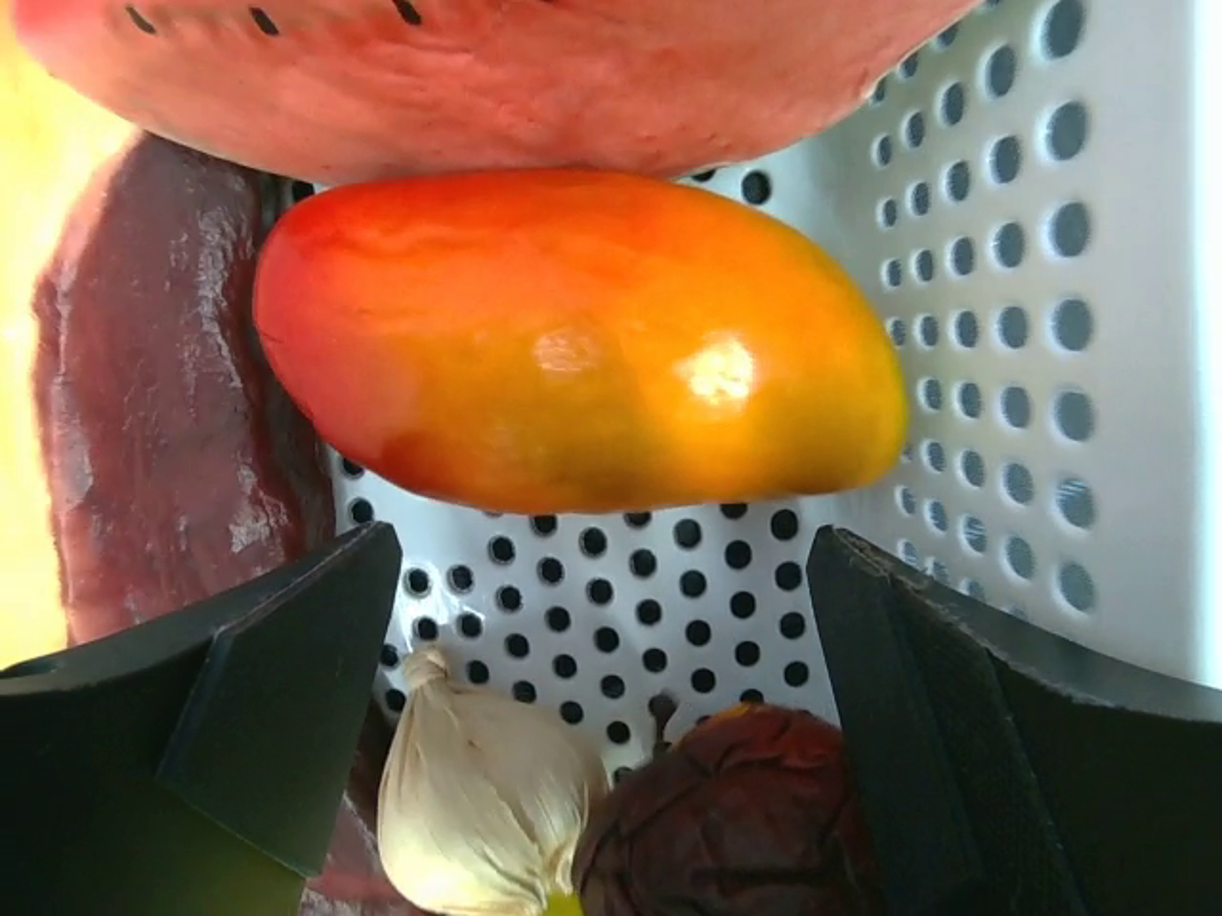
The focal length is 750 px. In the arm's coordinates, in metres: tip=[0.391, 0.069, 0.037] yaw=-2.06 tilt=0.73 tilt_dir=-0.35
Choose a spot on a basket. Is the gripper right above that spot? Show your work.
Basket: at (579, 621)
Spot straight below the gripper: (610, 526)
Error right in the image ≈ -0.007 m
Error up in the image ≈ -0.022 m
Image right, in the arm's axes = (cos(yaw), sin(yaw)) = (cos(-2.06), sin(-2.06)) = (-0.470, -0.883)
Image up, in the arm's axes = (-sin(yaw), cos(yaw)) = (0.883, -0.470)
Move = error right × image right + error up × image up = -0.007 × (-0.470, -0.883) + (-0.022) × (0.883, -0.470) = (-0.016, 0.017) m
Goal = tip + move = (0.391, 0.069) + (-0.016, 0.017) = (0.375, 0.086) m
Distance to move = √((-0.016)² + 0.017²) = 0.023 m
Lined up (within 0.02 m)? 0.023 ≥ 0.02, so no
